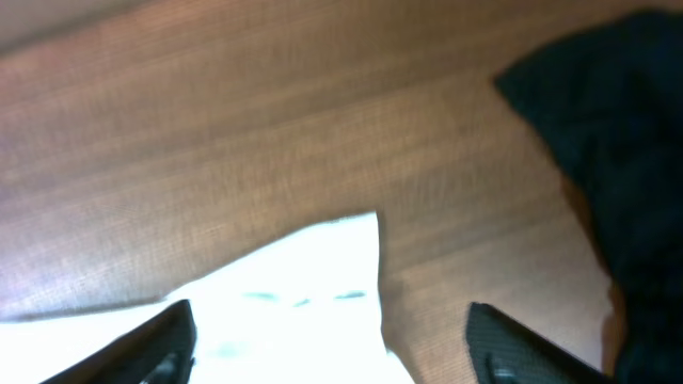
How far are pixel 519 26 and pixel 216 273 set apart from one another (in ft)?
0.923

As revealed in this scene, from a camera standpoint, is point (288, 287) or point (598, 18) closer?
point (288, 287)

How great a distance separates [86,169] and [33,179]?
1.42 inches

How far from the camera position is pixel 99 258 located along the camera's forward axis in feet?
0.745

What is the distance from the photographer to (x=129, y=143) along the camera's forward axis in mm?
238

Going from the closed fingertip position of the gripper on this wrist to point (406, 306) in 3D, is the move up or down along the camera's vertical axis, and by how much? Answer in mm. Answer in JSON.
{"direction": "down", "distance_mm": 41}

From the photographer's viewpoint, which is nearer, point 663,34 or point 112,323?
point 112,323

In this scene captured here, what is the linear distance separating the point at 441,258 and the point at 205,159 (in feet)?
0.571

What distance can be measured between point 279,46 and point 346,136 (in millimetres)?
83

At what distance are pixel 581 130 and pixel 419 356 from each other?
0.628 ft

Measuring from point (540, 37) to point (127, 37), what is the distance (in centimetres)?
30.4

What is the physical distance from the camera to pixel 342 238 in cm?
23.3

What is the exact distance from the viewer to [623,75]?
0.804 feet

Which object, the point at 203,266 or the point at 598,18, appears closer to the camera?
the point at 203,266

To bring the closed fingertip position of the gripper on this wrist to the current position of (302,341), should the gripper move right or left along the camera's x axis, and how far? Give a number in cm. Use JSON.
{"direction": "left", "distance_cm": 2.3}

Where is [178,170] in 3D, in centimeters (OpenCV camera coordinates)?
(-10.9, -1.4, 23.7)

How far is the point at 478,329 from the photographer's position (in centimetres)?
8.8

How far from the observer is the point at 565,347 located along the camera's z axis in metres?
0.226

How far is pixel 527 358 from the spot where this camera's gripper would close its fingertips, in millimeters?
46

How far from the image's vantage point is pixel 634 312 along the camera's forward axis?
0.228 meters

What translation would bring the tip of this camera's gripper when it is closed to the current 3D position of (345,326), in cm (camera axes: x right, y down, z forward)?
(0.5, 5.4, 13.0)

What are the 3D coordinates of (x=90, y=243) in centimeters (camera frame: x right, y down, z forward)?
(-16.5, 3.5, 22.8)

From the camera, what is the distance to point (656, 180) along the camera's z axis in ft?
0.764

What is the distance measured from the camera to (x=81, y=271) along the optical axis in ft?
0.741

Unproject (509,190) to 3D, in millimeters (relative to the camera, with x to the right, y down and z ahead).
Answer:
(119, 0, 239)
